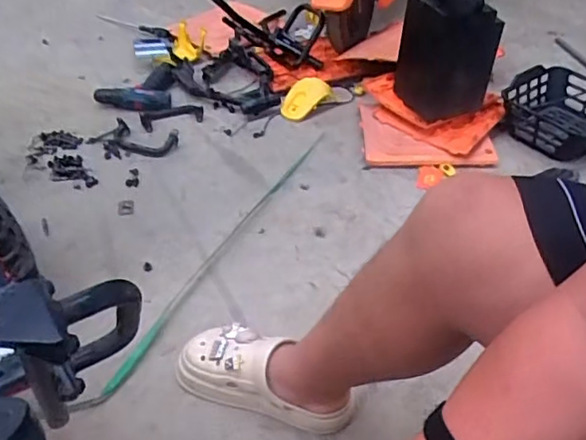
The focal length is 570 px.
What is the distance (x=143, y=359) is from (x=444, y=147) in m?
0.815

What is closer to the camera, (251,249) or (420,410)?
(420,410)

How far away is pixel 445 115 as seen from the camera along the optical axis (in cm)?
138.9

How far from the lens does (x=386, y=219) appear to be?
46.18 inches

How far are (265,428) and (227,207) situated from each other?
48.0 cm

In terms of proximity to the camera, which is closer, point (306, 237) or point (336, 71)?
point (306, 237)

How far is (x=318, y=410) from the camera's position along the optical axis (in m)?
0.812

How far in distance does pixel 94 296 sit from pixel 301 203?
814 millimetres

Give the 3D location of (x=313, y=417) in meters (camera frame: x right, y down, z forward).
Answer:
(0.031, 0.282, 0.825)

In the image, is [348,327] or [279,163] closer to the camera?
[348,327]

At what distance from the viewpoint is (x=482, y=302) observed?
43.6cm

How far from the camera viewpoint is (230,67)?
154.1cm

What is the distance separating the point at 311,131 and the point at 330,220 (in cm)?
31.3

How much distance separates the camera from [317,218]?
1.175 metres

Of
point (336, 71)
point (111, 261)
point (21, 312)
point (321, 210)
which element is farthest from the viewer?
point (336, 71)

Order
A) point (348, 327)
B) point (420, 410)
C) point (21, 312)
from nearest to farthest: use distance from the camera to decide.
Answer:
point (21, 312), point (348, 327), point (420, 410)

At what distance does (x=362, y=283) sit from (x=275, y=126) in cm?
86.6

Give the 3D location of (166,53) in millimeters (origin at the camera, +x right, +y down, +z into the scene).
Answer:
(-326, -438, 1512)

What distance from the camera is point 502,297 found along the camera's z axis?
1.387 feet

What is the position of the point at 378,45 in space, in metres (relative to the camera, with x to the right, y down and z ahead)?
(0.251, -0.511, 1.623)

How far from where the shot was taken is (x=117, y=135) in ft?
4.287

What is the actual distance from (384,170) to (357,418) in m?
0.630

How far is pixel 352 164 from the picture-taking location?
4.323 feet
